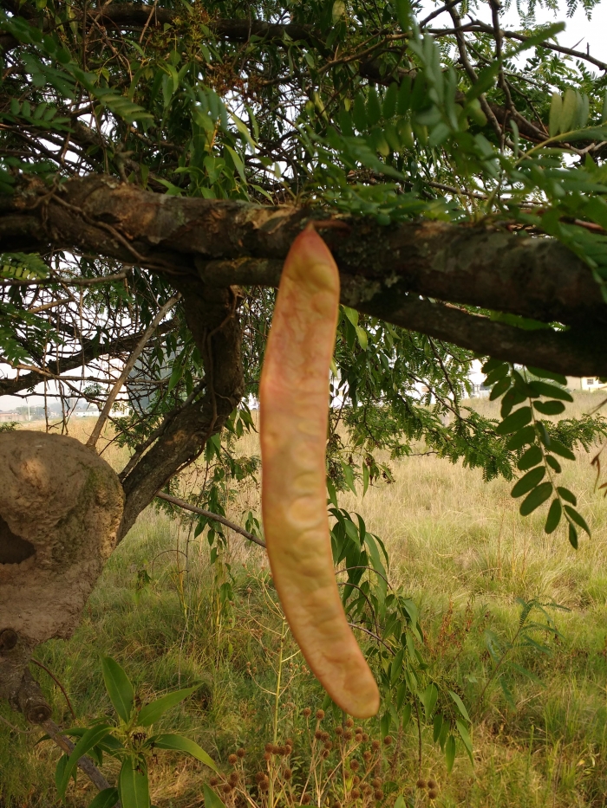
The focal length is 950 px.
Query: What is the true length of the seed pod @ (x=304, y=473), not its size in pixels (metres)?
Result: 0.285
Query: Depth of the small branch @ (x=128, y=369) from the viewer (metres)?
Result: 0.959
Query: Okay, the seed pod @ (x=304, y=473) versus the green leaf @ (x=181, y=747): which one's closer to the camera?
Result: seed pod
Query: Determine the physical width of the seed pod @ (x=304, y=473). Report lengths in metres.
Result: 0.035
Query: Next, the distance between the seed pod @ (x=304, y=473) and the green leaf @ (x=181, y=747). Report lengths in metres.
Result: 0.391
